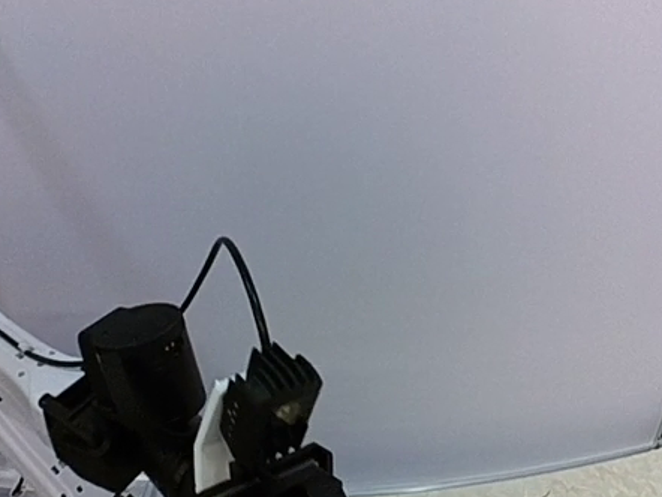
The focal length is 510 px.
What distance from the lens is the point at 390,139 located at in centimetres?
51.8

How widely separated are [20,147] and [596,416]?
33.41 inches

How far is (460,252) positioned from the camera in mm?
562

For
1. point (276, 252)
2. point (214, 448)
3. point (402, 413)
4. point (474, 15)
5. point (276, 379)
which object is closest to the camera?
point (276, 379)

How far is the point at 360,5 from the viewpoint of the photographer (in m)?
0.47

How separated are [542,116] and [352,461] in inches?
19.86

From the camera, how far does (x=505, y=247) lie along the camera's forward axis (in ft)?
1.84

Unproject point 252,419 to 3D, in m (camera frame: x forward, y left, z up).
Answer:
(0.195, 0.032, -0.068)

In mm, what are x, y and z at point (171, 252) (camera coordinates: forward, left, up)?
(553, 178, -3)

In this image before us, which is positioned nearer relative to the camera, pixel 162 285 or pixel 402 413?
pixel 162 285

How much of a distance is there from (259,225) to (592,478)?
1.848 ft

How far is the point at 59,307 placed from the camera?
1.883 feet

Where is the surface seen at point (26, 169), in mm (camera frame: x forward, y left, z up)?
(517, 353, 93)

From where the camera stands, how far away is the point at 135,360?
259 mm

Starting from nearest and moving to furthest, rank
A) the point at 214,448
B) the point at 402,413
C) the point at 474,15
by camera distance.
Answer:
1. the point at 214,448
2. the point at 474,15
3. the point at 402,413

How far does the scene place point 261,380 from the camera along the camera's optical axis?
0.651 ft

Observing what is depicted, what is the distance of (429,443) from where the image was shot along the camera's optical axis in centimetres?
65.3

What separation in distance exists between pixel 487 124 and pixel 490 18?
0.12 metres

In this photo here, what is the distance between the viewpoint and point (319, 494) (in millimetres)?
228

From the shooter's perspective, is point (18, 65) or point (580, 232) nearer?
point (18, 65)

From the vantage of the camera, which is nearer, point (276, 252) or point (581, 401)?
point (276, 252)

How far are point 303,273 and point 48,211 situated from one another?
309 mm

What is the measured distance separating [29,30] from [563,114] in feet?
1.97
